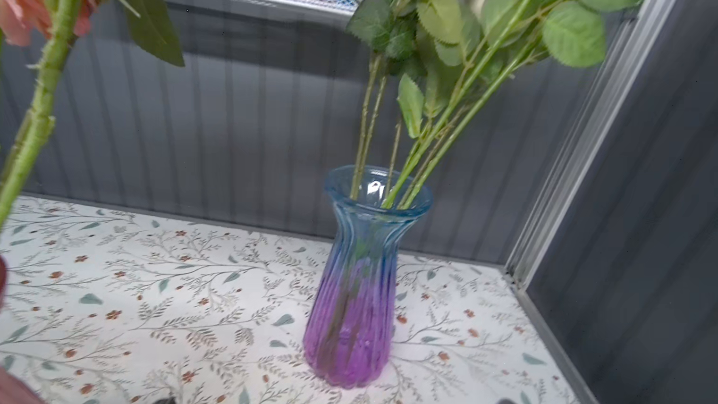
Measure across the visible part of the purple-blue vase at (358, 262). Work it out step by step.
Physical size: about 22.6 cm
Opposite edges: (326, 380), (385, 169)
Size in the image = sqrt((385 - 326)^2 + (380 - 169)^2) = 219 px
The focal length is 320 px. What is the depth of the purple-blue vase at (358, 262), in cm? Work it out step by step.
Distance = focal length * physical size / size in the image = 320 * 22.6 / 219 = 33.0 cm
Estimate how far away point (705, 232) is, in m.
0.346
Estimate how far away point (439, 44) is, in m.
0.251
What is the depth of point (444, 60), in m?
0.250
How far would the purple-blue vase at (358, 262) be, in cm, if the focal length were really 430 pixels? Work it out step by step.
Distance = focal length * physical size / size in the image = 430 * 22.6 / 219 = 44.4 cm
